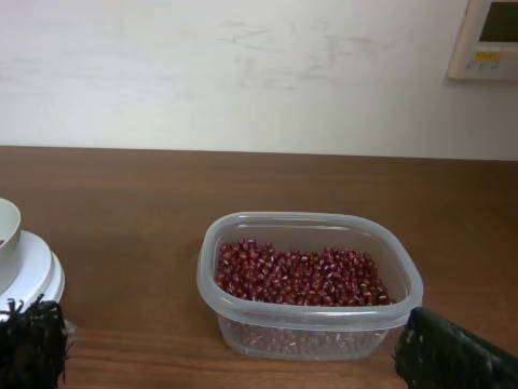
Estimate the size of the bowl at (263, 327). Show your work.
Physical size ≈ 15.7 cm
Opposite edges: (197, 283), (422, 289)
Size in pixels = √((422 − 197)² + (289 − 283)²) = 225 px
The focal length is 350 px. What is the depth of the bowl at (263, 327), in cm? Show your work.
Depth = focal length × physical size / size in pixels = 350 × 15.7 / 225 = 24.4 cm
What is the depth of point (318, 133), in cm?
61.2
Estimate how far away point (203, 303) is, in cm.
32.2
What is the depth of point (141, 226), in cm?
42.5
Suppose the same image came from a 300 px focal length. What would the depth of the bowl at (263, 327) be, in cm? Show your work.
Depth = focal length × physical size / size in pixels = 300 × 15.7 / 225 = 20.9 cm
